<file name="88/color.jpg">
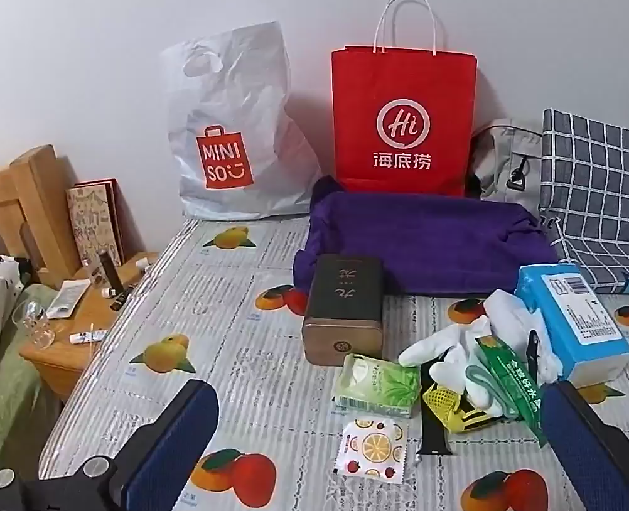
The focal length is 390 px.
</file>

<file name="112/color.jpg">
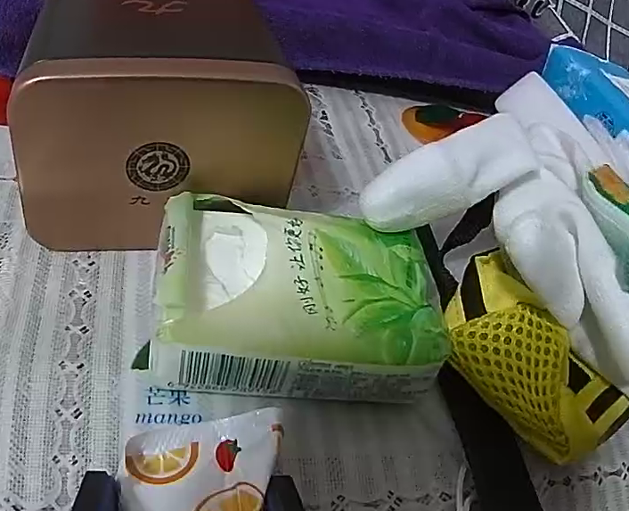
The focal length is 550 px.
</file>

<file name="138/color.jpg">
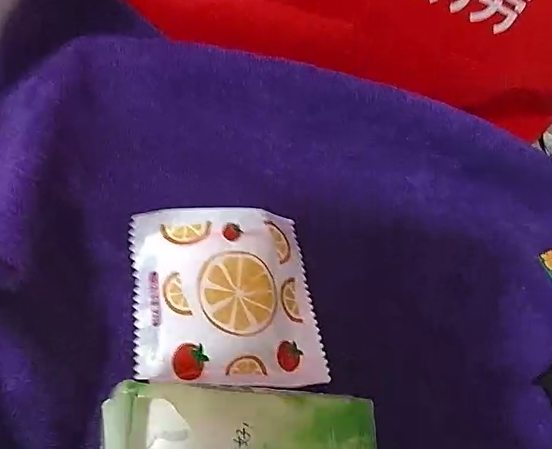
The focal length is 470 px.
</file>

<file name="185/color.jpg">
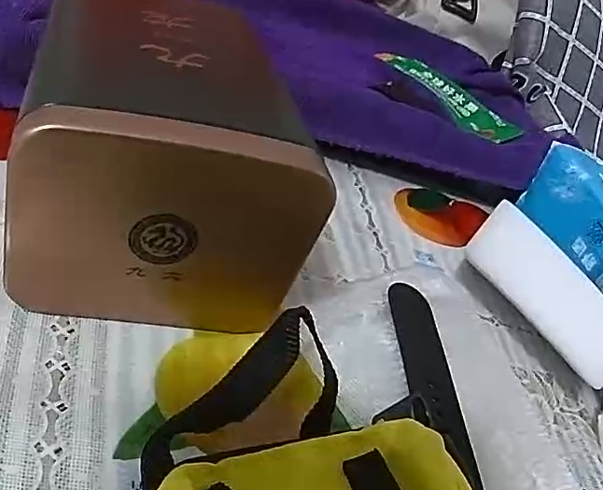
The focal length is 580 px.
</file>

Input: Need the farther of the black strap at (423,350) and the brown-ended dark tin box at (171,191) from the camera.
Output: The black strap
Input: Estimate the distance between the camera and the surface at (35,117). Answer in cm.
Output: 11.8 centimeters
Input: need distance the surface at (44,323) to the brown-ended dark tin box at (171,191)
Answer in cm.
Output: 5.4 centimeters
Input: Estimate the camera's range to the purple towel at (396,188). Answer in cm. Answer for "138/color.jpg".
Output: 19.9 centimeters
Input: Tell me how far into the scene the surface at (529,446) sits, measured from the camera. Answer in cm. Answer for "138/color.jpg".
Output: 16.2 centimeters
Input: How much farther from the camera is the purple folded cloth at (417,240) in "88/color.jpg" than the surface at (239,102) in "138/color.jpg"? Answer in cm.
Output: 40.6 centimeters
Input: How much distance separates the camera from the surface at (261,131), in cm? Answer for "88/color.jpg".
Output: 54.0 centimeters
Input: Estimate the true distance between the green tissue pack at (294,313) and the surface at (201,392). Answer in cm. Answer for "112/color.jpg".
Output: 3.3 centimeters
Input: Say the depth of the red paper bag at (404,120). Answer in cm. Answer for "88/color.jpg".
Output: 57.9 centimeters
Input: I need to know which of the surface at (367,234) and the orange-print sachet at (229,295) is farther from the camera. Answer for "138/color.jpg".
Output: The surface at (367,234)
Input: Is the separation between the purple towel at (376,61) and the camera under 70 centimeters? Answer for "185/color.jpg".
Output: Yes
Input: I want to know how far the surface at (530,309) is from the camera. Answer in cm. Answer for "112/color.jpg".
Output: 15.2 centimeters
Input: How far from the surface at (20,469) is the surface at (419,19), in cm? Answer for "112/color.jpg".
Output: 36.7 centimeters
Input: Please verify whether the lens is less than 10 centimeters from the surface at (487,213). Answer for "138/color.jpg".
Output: No
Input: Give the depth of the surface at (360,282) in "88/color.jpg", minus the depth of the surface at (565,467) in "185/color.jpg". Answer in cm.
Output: 22.0 centimeters
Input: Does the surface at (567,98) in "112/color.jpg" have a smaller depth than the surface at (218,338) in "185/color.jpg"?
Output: No
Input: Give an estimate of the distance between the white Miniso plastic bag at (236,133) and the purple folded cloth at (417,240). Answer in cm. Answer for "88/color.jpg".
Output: 31.7 centimeters
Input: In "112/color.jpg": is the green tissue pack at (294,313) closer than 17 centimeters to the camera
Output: Yes
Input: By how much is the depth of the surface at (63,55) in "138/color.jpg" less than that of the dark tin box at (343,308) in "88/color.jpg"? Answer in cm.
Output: 23.3 centimeters
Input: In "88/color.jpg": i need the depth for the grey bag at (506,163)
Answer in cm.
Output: 59.9 centimeters
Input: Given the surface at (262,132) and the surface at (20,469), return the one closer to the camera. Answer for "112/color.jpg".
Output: The surface at (20,469)
